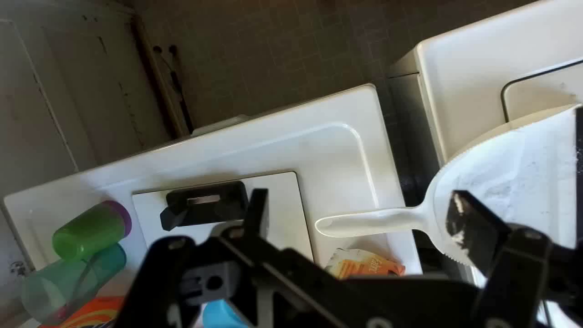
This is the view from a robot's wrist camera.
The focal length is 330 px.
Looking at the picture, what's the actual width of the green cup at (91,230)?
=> ~7.0cm
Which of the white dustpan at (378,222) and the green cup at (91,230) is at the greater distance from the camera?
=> the green cup
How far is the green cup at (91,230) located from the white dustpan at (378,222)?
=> ~45.5cm
